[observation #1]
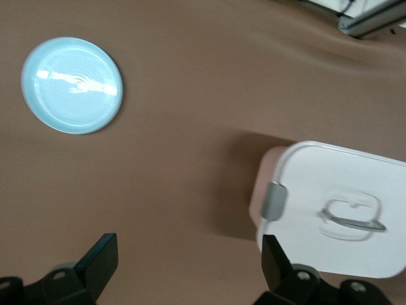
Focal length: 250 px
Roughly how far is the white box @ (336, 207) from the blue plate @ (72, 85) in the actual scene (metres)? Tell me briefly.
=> The estimated distance from the blue plate @ (72, 85) to the white box @ (336, 207) is 0.564 meters.
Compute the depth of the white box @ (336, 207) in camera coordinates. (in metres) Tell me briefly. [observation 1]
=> Along the camera's viewing axis, the white box @ (336, 207) is 0.449 meters out.
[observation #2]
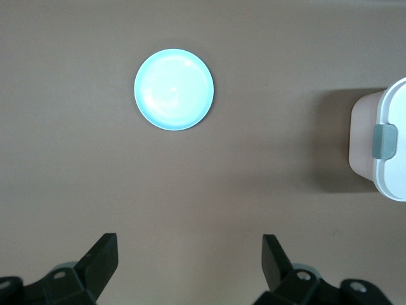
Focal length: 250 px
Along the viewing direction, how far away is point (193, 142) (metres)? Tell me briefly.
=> Measured from the camera, point (193, 142) is 0.606 meters away.
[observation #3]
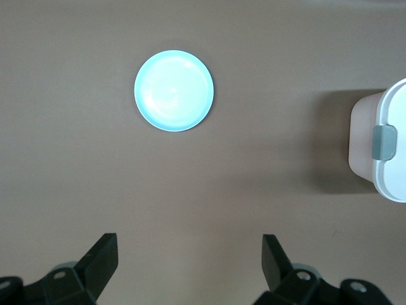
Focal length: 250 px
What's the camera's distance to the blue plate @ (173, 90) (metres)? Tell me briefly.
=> Seen from the camera, the blue plate @ (173, 90) lies at a depth of 0.582 meters.
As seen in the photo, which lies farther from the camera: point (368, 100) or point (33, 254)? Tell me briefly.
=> Measured from the camera, the farther of point (368, 100) and point (33, 254) is point (33, 254).
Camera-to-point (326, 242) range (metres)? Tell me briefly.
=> The distance between the lens and point (326, 242) is 0.644 meters.
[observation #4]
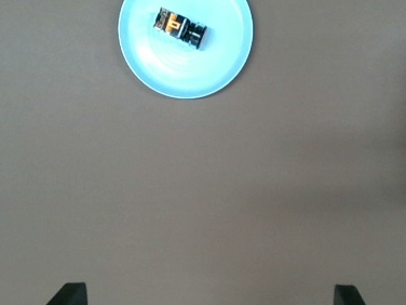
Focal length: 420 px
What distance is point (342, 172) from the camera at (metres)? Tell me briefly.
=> Along the camera's viewing axis, point (342, 172) is 0.608 meters out.
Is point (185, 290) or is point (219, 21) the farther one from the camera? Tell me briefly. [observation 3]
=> Out of point (185, 290) and point (219, 21), the one further from the camera is point (185, 290).
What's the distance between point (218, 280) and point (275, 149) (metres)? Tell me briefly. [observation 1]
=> In the real scene, point (218, 280) and point (275, 149) are separated by 0.353 meters, point to point.
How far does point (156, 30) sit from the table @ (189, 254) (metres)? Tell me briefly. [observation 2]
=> Going straight from the table @ (189, 254) to point (156, 30) covers 0.563 meters.
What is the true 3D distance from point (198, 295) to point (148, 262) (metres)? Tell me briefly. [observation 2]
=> From point (198, 295) to point (148, 262) it is 0.164 meters.
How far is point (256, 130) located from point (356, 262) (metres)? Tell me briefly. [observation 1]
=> The straight-line distance between point (256, 130) and point (356, 262) is 0.330 meters.
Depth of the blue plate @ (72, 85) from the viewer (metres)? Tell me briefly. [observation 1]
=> In camera coordinates, the blue plate @ (72, 85) has a depth of 0.492 meters.
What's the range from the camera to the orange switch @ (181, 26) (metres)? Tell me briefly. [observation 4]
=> The estimated depth of the orange switch @ (181, 26) from the camera is 0.557 meters.
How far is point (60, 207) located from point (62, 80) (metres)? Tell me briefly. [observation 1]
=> As the crow flies, point (60, 207) to point (62, 80) is 0.269 meters.
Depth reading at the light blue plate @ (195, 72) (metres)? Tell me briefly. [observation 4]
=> The z-distance from the camera to the light blue plate @ (195, 72) is 0.596 meters.
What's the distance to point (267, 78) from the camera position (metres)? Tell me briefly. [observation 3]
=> Looking through the camera, point (267, 78) is about 0.584 meters away.
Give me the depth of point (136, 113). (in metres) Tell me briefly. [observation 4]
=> Along the camera's viewing axis, point (136, 113) is 0.616 meters out.
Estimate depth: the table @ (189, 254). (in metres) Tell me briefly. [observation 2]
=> The distance from the camera to the table @ (189, 254) is 0.649 meters.
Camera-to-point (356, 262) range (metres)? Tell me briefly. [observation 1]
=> Seen from the camera, point (356, 262) lies at a depth of 0.475 meters.
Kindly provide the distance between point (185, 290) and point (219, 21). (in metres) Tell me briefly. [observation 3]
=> Between point (185, 290) and point (219, 21), the distance is 0.689 meters.
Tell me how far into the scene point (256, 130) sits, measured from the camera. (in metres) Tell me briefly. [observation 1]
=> Looking through the camera, point (256, 130) is about 0.564 meters away.
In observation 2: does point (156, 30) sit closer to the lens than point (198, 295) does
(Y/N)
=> Y
